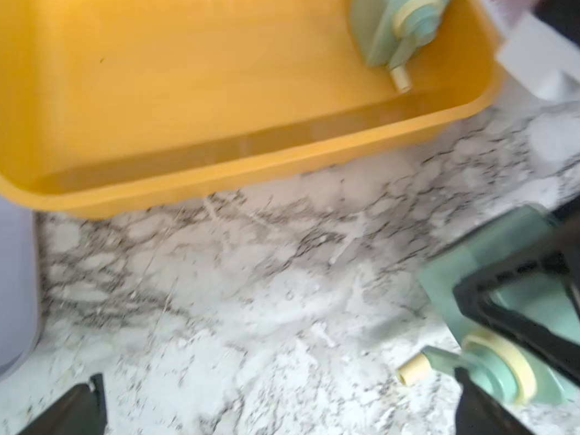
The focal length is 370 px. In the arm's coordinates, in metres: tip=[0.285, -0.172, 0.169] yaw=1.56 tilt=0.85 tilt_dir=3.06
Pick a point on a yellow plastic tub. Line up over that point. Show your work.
Yellow plastic tub: at (171, 75)
Going straight down, the gripper lands at: (249, 368)
Error right in the image ≈ -0.069 m
Error up in the image ≈ 0.212 m
Image right, in the arm's axes = (cos(yaw), sin(yaw)) = (cos(1.56), sin(1.56)) = (0.011, 1.000)
Image up, in the arm's axes = (-sin(yaw), cos(yaw)) = (-1.000, 0.011)
Move = error right × image right + error up × image up = -0.069 × (0.011, 1.000) + 0.212 × (-1.000, 0.011) = (-0.213, -0.067) m
New position = tip + move = (0.285, -0.172) + (-0.213, -0.067) = (0.072, -0.239) m
Length of the move = √((-0.213)² + (-0.067)²) = 0.223 m
Lined up to begin with (within 0.02 m)? 0.223 ≥ 0.02, so no
